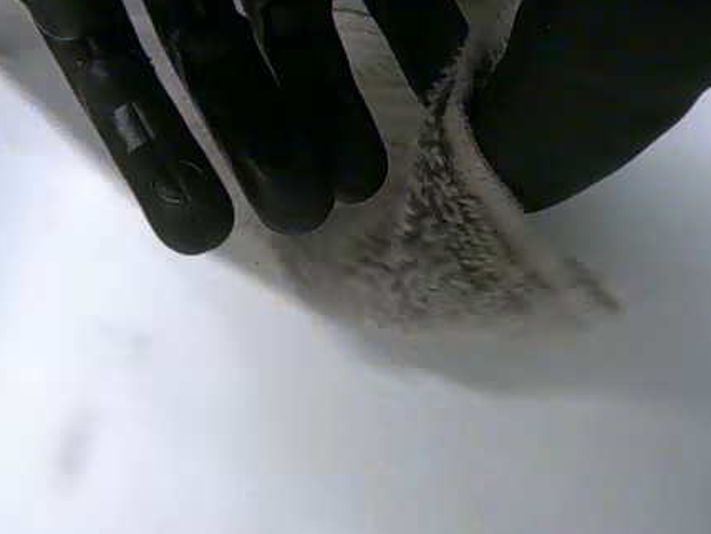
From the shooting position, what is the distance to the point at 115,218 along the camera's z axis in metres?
0.288

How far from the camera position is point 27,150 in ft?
1.064

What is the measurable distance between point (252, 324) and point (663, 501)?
14.3 centimetres

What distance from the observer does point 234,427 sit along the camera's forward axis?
9.09 inches

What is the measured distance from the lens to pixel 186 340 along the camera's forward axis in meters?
0.255

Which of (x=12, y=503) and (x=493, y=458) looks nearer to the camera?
(x=493, y=458)

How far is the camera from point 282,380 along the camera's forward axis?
0.749 ft

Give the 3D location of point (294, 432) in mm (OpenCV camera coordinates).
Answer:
(-20, 55, 221)

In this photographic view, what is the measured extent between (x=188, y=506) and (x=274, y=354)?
0.200 ft

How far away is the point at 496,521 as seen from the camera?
0.192 m

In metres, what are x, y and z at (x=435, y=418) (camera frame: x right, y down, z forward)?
(0.025, 0.047, 0.203)

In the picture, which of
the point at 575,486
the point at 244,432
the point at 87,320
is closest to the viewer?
the point at 575,486

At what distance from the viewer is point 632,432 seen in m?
0.183

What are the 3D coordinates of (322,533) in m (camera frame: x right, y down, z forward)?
(-0.010, 0.084, 0.208)

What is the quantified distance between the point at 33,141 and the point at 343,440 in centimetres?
22.5

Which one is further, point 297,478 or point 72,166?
point 72,166

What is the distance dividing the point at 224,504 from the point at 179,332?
6.8 cm

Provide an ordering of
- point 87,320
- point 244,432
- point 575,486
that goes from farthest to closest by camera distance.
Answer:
point 87,320
point 244,432
point 575,486

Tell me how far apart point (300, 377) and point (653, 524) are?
4.54 inches

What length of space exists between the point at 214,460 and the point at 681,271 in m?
0.165

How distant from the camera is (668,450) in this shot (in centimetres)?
17.8

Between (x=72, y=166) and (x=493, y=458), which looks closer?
(x=493, y=458)

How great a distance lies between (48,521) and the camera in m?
0.265
